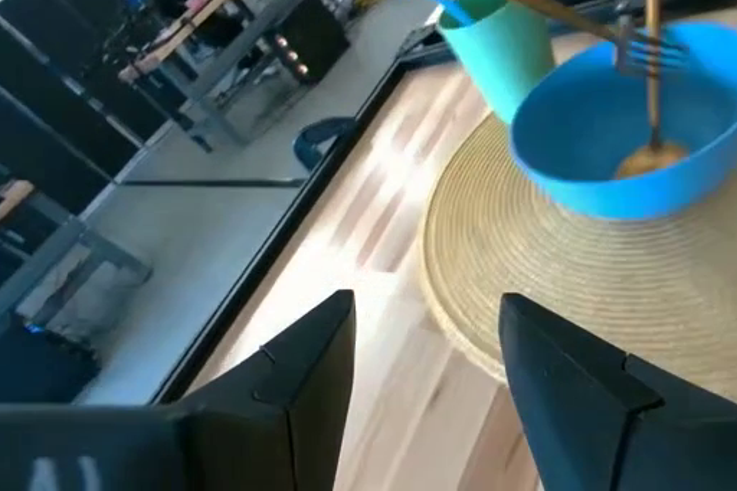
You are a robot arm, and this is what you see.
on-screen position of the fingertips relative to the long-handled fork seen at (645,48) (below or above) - below
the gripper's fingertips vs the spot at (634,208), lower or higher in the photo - lower
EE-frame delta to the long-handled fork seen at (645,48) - 155 millimetres right / 68 millimetres up / 233 millimetres forward
